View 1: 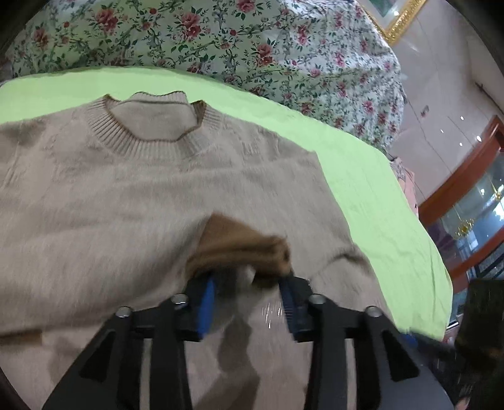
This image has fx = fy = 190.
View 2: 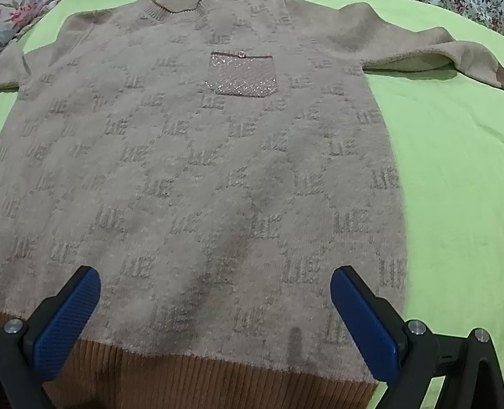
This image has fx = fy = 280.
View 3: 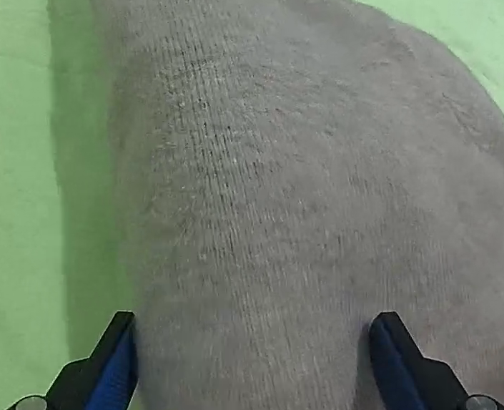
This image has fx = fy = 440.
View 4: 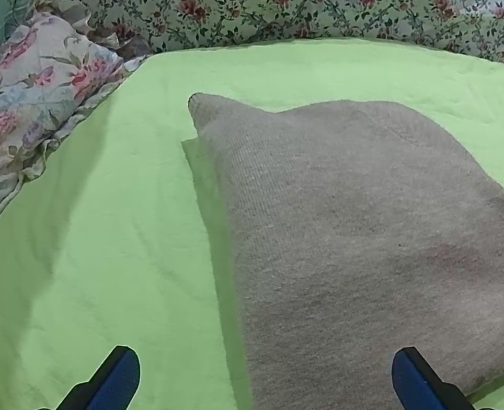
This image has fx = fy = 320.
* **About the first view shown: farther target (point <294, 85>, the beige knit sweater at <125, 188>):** point <294, 85>
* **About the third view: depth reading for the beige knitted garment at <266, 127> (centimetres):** 12.2
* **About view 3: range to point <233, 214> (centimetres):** 10.7
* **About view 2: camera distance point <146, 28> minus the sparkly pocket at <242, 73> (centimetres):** 4.9
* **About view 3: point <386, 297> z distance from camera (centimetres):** 11.6
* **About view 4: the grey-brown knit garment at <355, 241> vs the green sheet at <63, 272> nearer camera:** grey-brown knit garment
